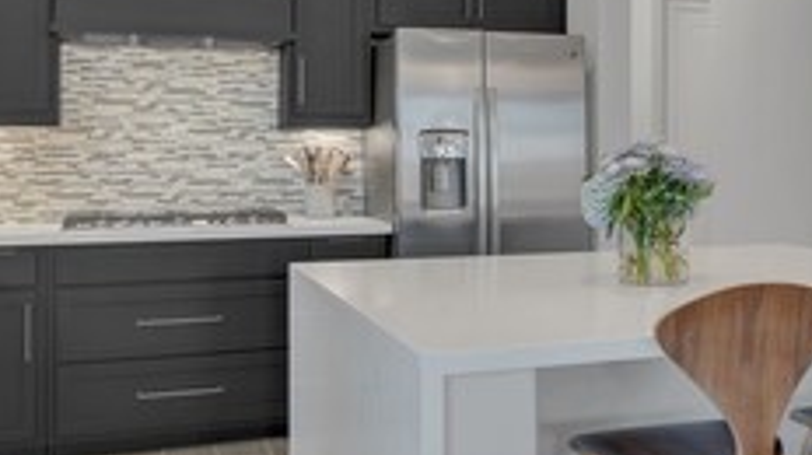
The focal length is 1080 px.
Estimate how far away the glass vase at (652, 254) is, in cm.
257.4
